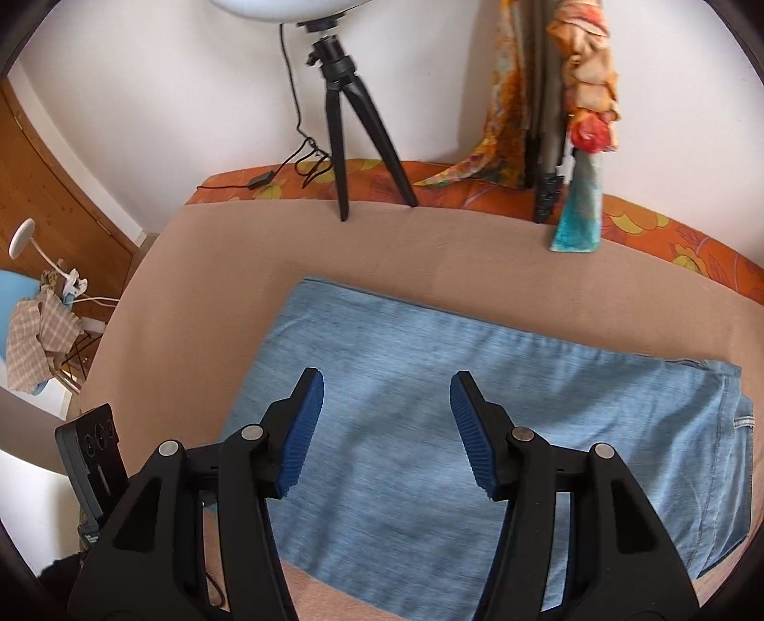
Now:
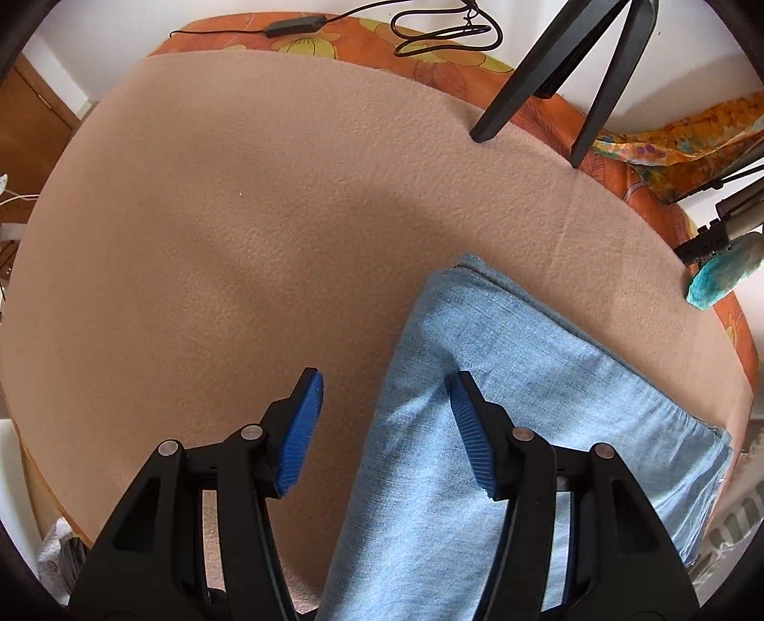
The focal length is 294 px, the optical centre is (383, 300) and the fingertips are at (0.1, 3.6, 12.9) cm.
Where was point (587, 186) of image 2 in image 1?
[419, 214]
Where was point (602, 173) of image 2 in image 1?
[442, 199]
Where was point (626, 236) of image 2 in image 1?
[454, 231]
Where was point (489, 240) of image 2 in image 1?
[340, 268]
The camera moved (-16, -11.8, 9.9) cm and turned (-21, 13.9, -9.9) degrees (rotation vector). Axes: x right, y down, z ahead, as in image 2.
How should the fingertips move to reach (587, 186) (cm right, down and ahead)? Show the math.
Same point in image 1: (419, 214)
Lens distortion: too large to triangulate
Depth by eye ≈ 16.9 cm
Right of the camera ≈ 15.3 cm
Down from the camera ≈ -8.5 cm
From the fingertips = (right, down, depth) − fingertips = (15.3, -8.5, 16.9) − (0.1, 3.6, 12.9) = (15.2, -12.1, 4.0) cm
Between the fingers? no
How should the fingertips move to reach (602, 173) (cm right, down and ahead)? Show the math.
Same point in image 1: (442, 199)
Lens distortion: too large to triangulate
Depth by eye ≈ 17.3 cm
Right of the camera ≈ 17.9 cm
Down from the camera ≈ -10.3 cm
From the fingertips = (right, down, depth) − fingertips = (17.9, -10.3, 17.3) − (0.1, 3.6, 12.9) = (17.8, -13.9, 4.4) cm
Between the fingers? no
